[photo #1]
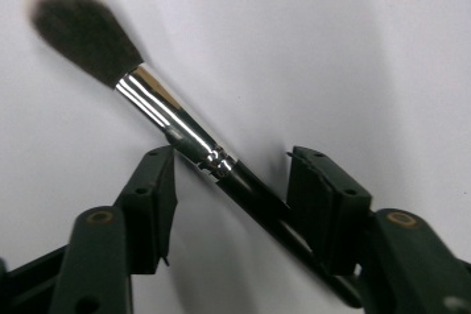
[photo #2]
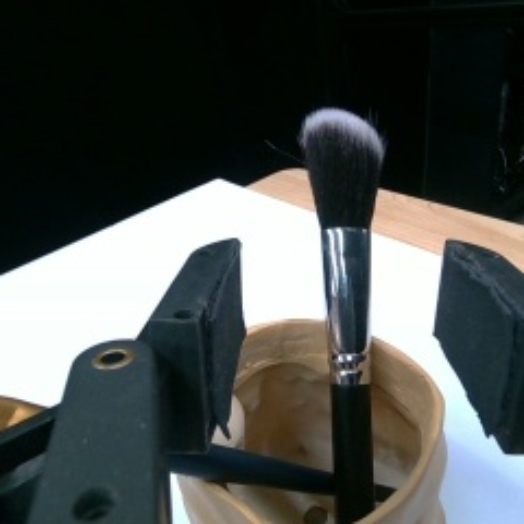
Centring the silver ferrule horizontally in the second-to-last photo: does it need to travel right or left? Right
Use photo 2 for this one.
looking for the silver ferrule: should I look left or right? Right
